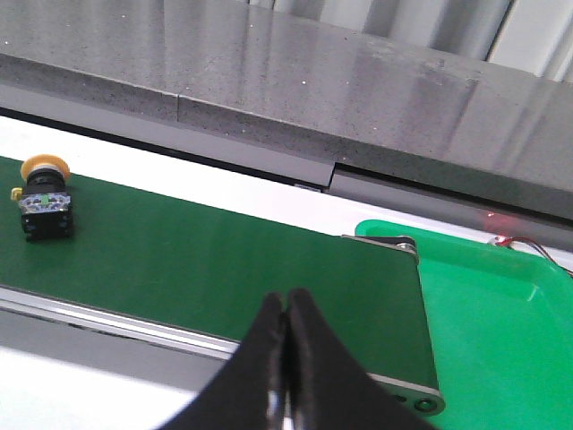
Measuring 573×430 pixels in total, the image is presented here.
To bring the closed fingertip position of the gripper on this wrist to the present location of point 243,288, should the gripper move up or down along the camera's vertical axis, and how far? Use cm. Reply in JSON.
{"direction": "down", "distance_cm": 3.5}

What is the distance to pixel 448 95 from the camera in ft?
2.58

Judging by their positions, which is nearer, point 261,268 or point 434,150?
point 261,268

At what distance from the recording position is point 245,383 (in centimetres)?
7.2

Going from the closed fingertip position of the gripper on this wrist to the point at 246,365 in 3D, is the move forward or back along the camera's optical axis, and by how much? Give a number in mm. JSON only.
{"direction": "back", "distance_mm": 39}

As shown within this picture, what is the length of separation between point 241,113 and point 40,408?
378 millimetres

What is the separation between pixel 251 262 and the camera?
377mm

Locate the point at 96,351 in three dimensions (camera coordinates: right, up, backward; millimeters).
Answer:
(-144, -113, -342)

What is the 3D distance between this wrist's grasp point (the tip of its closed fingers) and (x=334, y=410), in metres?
0.05

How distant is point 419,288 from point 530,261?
218mm

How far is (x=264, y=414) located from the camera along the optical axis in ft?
0.21

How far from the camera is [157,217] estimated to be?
40.1 centimetres

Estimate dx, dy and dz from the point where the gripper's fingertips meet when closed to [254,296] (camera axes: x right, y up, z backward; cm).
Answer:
(-2.6, -4.1, -23.0)

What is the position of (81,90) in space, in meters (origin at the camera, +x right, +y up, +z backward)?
(-0.260, 0.147, -0.571)

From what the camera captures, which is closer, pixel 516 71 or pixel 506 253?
pixel 506 253

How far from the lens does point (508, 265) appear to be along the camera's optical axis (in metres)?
0.53

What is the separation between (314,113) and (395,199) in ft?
0.53

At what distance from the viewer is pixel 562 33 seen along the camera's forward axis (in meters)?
0.99

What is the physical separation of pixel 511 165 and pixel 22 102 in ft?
2.16

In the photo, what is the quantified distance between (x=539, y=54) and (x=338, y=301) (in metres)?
0.96

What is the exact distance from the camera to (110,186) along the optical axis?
1.392 ft

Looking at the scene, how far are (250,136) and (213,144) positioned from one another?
56 mm

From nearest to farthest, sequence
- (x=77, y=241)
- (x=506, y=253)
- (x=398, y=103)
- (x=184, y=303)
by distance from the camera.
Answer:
(x=184, y=303) → (x=77, y=241) → (x=506, y=253) → (x=398, y=103)

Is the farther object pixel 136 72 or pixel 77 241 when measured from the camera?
pixel 136 72

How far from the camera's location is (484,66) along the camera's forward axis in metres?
1.01

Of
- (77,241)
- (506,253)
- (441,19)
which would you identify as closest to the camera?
(77,241)

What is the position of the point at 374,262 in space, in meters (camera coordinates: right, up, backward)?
(0.084, -0.054, -0.408)
